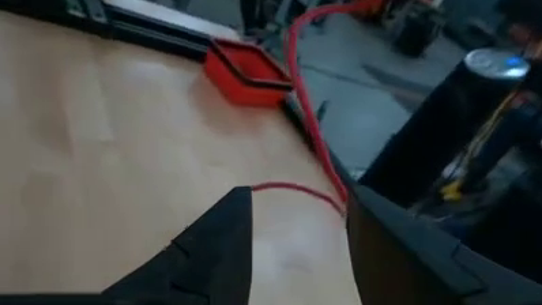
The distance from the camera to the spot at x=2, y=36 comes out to 19.0 inches.
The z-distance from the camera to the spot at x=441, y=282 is 2.5 inches.
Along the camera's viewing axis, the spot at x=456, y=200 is 99.7 inches out.
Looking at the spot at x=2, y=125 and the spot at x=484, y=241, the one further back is the spot at x=484, y=241.
